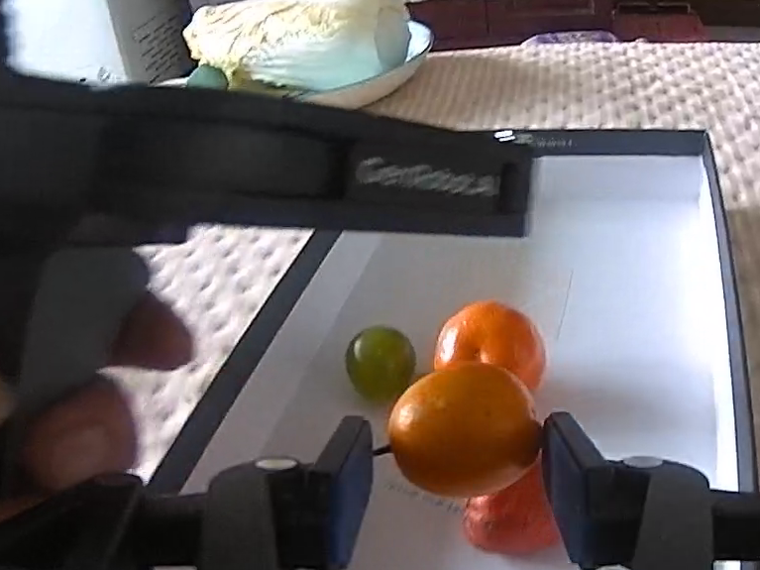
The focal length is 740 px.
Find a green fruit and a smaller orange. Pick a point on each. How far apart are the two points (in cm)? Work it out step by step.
Green fruit: at (382, 361), depth ≈ 26.8 cm
Smaller orange: at (498, 334), depth ≈ 25.1 cm
Offset in the image plane ≈ 4.3 cm
Depth offset = 26.8 - 25.1 = 1.7 cm
Distance = √(offset in the image plane² + depth offset²) = √(4.3² + 1.7²) = 4.6 cm
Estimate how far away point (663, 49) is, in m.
0.589
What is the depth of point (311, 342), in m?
0.305
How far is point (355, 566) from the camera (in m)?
0.216
